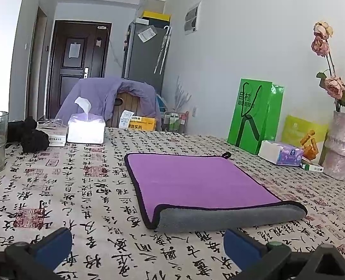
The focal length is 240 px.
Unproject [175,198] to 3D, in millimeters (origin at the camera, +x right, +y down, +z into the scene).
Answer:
(5, 94, 381)

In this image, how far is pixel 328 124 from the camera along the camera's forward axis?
2.696 feet

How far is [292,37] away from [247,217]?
1151mm

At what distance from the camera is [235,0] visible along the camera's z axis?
163.5cm

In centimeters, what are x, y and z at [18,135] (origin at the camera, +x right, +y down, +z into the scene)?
(-38.7, -2.2, 51.5)

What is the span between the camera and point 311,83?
3.183 ft

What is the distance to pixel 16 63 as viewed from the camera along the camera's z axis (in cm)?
244.1

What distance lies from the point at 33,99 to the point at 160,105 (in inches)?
97.42

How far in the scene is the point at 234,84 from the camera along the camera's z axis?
5.490ft

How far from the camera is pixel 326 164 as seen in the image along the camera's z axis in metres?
0.780

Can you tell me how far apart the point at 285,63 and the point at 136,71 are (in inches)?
96.87

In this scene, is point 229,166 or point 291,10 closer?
point 229,166

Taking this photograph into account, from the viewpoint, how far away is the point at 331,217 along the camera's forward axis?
1.330 ft

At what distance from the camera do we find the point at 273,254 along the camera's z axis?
0.080 meters

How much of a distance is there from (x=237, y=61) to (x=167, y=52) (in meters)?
1.844

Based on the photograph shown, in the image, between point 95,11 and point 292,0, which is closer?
point 292,0

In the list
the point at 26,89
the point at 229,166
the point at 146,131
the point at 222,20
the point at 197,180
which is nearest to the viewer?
the point at 197,180
